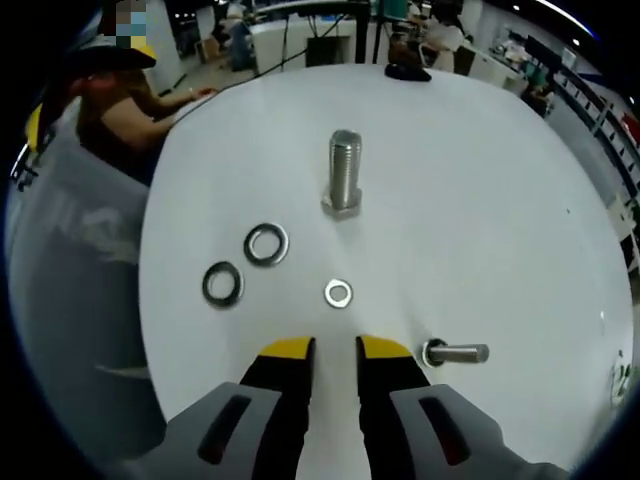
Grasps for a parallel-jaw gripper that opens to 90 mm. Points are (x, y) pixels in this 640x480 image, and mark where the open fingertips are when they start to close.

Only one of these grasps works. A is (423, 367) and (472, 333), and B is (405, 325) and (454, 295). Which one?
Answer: A

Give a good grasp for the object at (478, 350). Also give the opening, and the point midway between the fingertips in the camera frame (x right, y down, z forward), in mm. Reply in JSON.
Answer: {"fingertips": [[443, 379], [451, 326]], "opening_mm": 32, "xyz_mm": [69, 62, 95]}

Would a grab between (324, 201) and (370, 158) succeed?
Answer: Yes

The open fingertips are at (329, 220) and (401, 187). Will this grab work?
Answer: No

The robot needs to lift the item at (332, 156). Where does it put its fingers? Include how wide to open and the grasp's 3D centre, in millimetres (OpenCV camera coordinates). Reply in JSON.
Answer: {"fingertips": [[307, 154], [386, 198]], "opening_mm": 67, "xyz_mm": [11, -48, 138]}

